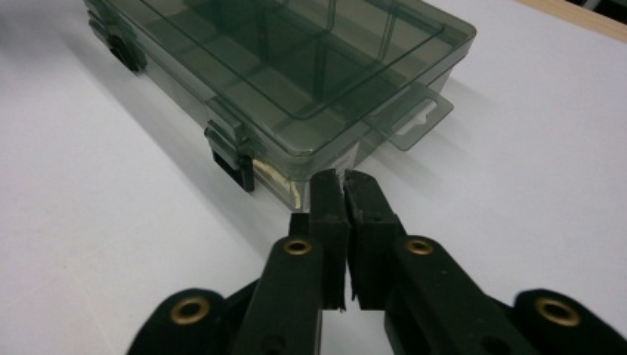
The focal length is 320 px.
Relative to the camera, the pale sticker seen at (277, 178) sits at a depth of 0.14 meters.
Relative to the camera, pixel (215, 204) sits at a depth of 0.15 meters.
Relative to the camera, pixel (329, 324) sits at a depth of 0.13 meters.
Relative to the camera, pixel (519, 225) sits at a depth of 0.16 meters.
Relative to the camera, pixel (19, 258) sits at a depth of 0.13 meters.
Relative to the camera, pixel (203, 173) sits at a depth of 0.16 meters.
The distance from the camera to pixel (621, 207) comes out to 0.16 meters.
The estimated depth of pixel (278, 234) from the camera is 0.15 meters.
